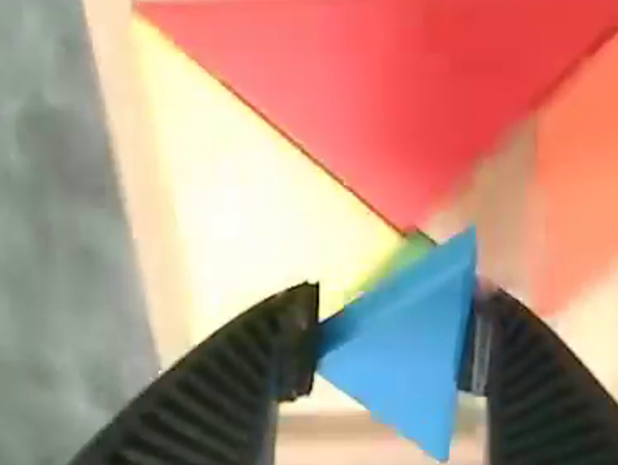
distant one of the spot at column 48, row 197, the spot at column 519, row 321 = spot at column 48, row 197
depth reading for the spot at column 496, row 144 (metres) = 0.15
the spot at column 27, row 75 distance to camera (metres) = 0.17
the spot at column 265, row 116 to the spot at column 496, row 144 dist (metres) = 0.05
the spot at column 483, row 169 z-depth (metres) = 0.15
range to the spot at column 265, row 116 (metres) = 0.15
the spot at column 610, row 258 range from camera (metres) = 0.15
